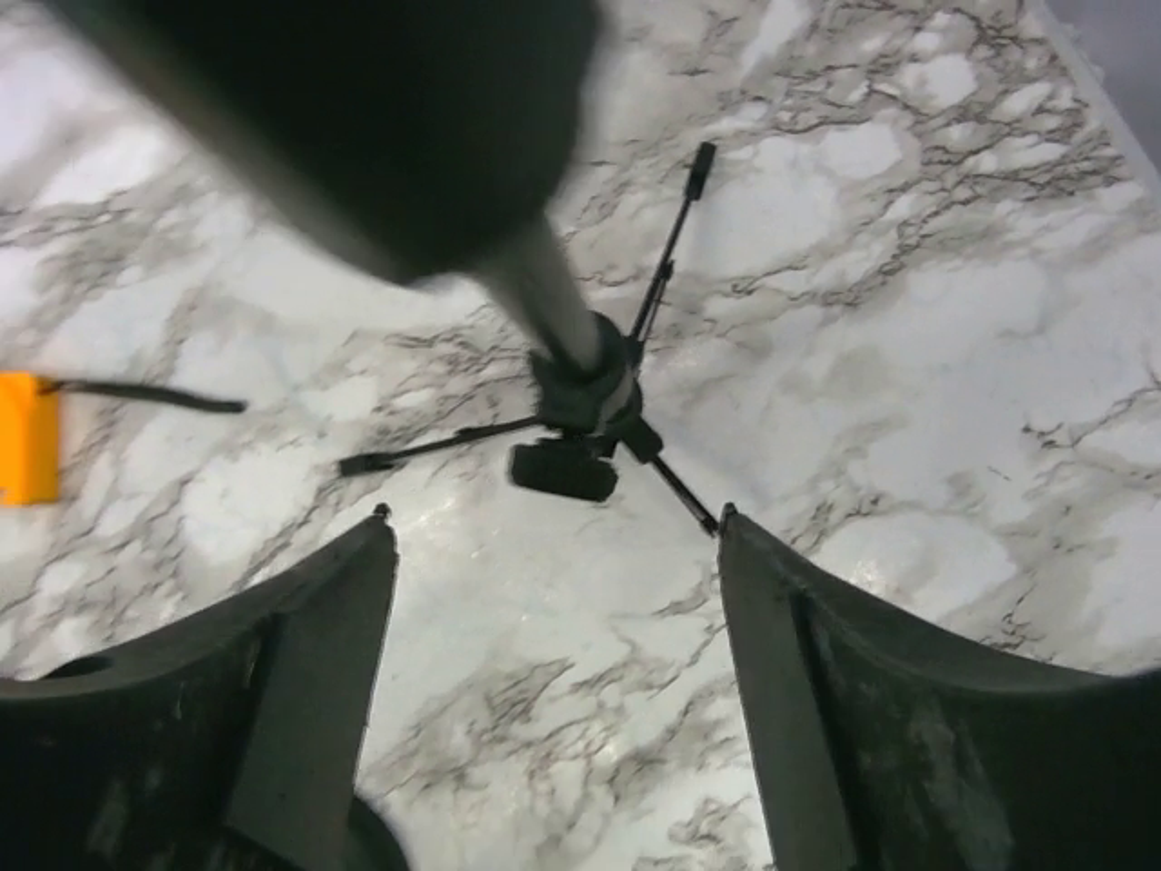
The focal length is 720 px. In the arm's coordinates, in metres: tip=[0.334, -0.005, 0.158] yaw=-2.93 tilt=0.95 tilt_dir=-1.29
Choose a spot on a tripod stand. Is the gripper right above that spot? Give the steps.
Tripod stand: at (583, 476)
Going straight down, the gripper lands at: (605, 513)
Error right in the picture ≈ -0.001 m
Error up in the picture ≈ 0.014 m
Picture right, in the arm's axes = (cos(yaw), sin(yaw)) = (cos(-2.93), sin(-2.93)) = (-0.978, -0.210)
Picture up, in the arm's axes = (-sin(yaw), cos(yaw)) = (0.210, -0.978)
Move = error right × picture right + error up × picture up = -0.001 × (-0.978, -0.210) + 0.014 × (0.210, -0.978) = (0.004, -0.013) m
Target = tip + move = (0.334, -0.005) + (0.004, -0.013) = (0.338, -0.018) m
Distance to move = √(0.004² + (-0.013)²) = 0.014 m
Lined up (within 0.02 m)? 0.014 < 0.02, so yes
